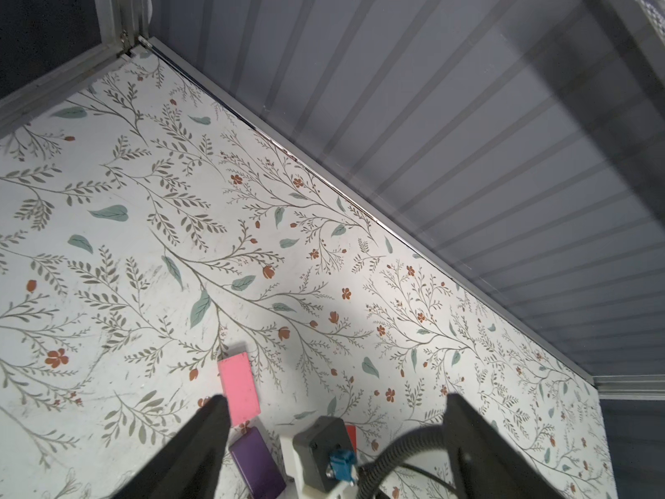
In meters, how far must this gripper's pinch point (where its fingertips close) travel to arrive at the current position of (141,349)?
0.25

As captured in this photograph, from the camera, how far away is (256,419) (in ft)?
0.96

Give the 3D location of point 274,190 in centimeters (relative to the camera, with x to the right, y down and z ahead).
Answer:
(-8.3, -8.0, 40.4)

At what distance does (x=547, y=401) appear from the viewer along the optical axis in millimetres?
554

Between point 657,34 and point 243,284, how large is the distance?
0.47m

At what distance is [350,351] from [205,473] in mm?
308

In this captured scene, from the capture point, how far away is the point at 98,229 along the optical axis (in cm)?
28.0

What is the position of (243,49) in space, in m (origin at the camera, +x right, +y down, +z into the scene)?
(-0.125, -0.262, 0.391)

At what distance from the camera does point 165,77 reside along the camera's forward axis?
37.7cm

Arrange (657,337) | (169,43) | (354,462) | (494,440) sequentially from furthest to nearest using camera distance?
1. (657,337)
2. (169,43)
3. (354,462)
4. (494,440)

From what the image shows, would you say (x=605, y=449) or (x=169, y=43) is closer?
(x=169, y=43)

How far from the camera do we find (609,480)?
568 millimetres

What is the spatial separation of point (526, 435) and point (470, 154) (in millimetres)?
468

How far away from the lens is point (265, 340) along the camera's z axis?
32.4 cm

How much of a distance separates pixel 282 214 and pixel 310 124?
15.4 cm

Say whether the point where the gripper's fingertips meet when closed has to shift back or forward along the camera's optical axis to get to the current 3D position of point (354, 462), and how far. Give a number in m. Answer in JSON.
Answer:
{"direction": "forward", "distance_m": 0.082}

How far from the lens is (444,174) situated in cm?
43.3

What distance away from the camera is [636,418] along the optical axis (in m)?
0.64

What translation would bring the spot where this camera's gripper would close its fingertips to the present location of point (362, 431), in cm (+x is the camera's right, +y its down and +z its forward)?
(3.7, 16.0, 24.9)

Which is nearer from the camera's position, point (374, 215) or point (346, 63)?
point (346, 63)

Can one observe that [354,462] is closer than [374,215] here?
Yes

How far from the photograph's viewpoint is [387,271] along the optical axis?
461mm

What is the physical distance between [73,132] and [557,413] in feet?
2.90

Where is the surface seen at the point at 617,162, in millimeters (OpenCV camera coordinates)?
(353, -101, 343)

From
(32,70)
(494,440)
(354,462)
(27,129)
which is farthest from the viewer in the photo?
(32,70)

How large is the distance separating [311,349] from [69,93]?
1.276 ft

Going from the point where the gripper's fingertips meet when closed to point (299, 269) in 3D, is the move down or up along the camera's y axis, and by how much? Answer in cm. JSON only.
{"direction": "up", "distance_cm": 2.5}
